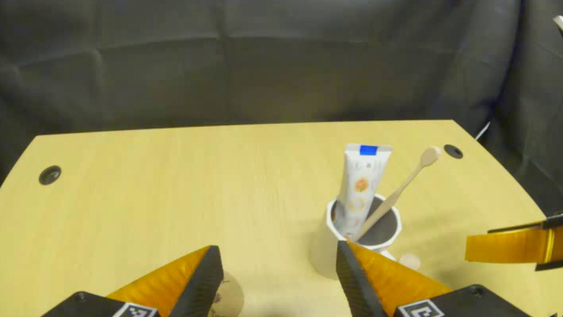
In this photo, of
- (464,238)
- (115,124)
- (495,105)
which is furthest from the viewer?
(495,105)

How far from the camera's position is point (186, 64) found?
0.471 metres

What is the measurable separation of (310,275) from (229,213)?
0.149m

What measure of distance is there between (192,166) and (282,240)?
20.8 cm

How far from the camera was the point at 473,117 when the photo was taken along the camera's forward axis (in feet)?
2.386

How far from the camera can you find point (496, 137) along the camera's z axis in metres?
0.674

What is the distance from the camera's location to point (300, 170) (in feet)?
1.416

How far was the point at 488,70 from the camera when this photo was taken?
1.988 ft

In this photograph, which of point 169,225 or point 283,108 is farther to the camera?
point 283,108

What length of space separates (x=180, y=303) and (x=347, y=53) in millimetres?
587

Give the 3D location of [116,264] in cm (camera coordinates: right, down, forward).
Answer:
(-20.9, 15.9, 24.6)

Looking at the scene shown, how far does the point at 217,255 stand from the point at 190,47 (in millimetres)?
477

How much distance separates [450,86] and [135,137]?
87.0cm

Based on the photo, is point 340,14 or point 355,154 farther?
point 340,14

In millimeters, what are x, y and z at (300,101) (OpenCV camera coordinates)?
(45, -153, 576)

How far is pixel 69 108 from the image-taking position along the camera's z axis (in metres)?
0.452

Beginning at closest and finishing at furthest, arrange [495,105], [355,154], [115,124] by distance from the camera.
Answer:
[355,154]
[115,124]
[495,105]

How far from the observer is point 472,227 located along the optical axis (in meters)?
0.330

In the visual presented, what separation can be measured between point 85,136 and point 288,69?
1.622ft

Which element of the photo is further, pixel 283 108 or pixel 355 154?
pixel 283 108

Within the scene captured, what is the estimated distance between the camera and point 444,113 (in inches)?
27.02

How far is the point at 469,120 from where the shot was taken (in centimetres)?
73.1

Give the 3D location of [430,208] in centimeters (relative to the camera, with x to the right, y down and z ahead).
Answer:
(25.2, 10.2, 36.8)
